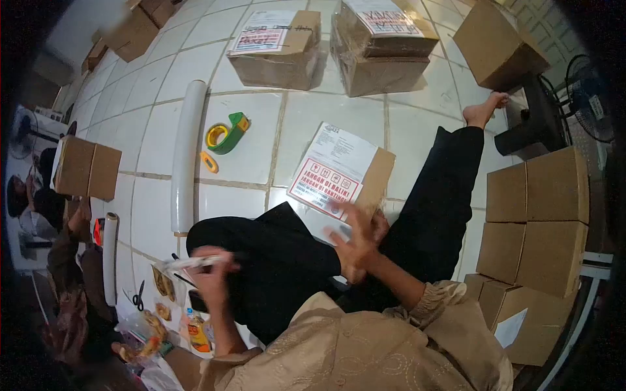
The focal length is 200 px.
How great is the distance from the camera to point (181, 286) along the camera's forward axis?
51.5 centimetres

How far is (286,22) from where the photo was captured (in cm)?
41.7

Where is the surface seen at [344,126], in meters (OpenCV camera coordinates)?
(0.089, -0.198, 0.557)

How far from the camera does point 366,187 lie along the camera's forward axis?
0.449 metres

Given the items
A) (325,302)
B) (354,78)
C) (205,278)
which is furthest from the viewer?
(354,78)

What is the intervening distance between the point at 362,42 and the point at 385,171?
31.4cm

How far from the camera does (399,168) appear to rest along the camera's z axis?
1.770ft

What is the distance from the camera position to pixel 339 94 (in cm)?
56.8

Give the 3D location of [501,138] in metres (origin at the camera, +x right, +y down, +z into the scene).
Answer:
(0.711, -0.213, 0.486)

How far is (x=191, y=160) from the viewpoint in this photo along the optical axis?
0.536 m

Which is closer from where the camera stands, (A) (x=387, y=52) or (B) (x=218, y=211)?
(A) (x=387, y=52)

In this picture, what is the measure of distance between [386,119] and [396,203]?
255 mm

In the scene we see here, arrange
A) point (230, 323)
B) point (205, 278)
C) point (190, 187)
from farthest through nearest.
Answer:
point (190, 187), point (230, 323), point (205, 278)

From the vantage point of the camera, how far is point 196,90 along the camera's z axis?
527 mm

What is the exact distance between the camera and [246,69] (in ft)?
1.573

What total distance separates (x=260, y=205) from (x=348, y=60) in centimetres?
45.4

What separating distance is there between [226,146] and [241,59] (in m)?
0.260

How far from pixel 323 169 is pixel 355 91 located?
27.9 cm

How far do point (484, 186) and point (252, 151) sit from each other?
801mm

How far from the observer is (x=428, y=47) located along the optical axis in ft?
1.154

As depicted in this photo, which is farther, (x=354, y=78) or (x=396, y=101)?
(x=396, y=101)

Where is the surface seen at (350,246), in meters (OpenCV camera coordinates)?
(0.060, 0.085, 0.320)

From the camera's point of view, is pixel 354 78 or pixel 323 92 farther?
pixel 323 92
